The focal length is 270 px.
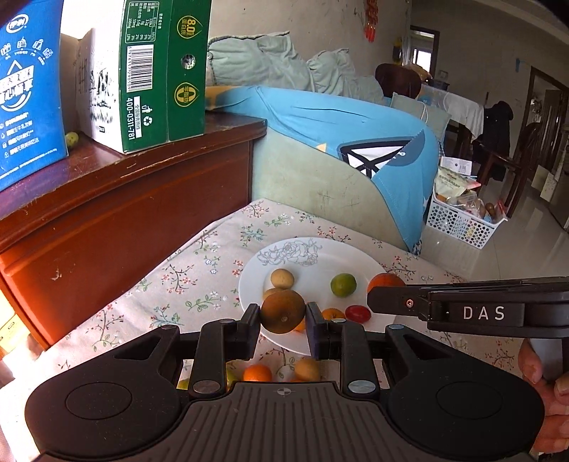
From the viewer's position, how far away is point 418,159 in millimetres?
341

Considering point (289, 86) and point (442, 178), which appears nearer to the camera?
point (289, 86)

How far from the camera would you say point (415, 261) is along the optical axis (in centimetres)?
39.5

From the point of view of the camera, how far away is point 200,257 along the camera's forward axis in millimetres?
371

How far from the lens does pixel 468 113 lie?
167.3 centimetres

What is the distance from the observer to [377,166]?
1.231 feet

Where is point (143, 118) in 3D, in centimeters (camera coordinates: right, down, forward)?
(-15.4, -13.9, 23.6)

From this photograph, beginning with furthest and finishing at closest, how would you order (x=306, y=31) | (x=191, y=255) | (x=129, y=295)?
(x=306, y=31) → (x=191, y=255) → (x=129, y=295)

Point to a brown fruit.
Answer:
(282, 311)

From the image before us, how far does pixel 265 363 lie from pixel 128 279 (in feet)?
0.715

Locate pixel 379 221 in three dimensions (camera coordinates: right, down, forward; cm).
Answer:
(15.6, -4.1, 41.9)

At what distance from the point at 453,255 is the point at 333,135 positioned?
3.479 ft

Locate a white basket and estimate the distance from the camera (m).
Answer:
(462,220), 1.061 m

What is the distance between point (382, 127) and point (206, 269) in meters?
0.327

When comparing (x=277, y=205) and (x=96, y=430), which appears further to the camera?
(x=277, y=205)

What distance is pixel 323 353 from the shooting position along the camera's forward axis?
102mm

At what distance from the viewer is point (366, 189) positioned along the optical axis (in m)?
0.406

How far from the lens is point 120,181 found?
0.244 meters

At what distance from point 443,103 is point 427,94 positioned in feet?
0.525
